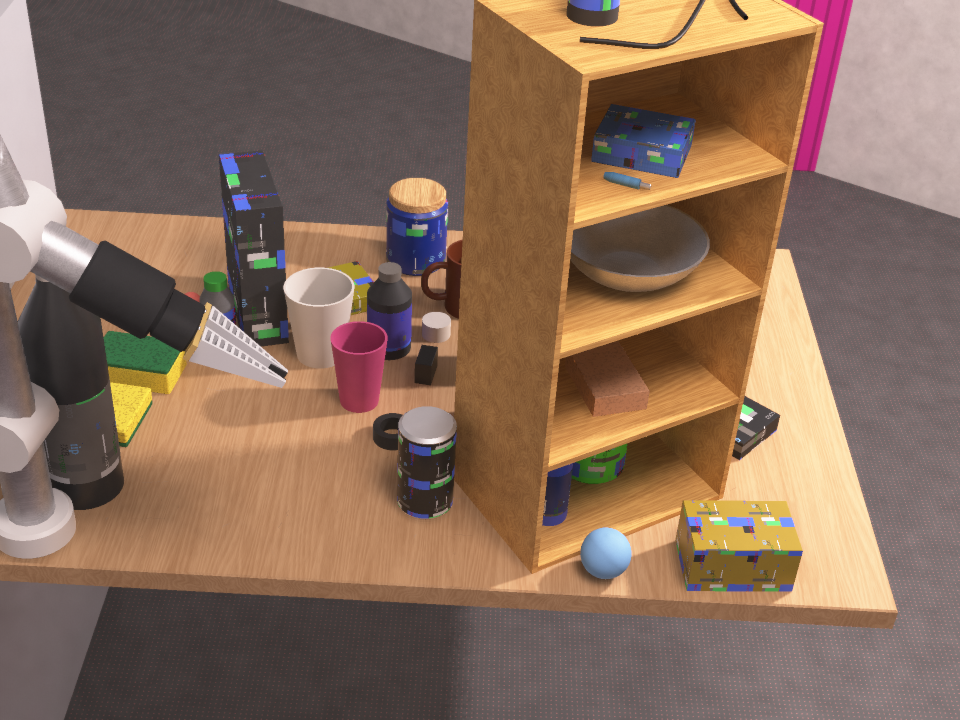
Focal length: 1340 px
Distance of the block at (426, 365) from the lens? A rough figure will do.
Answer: 1.7 m
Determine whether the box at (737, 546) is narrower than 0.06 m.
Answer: no
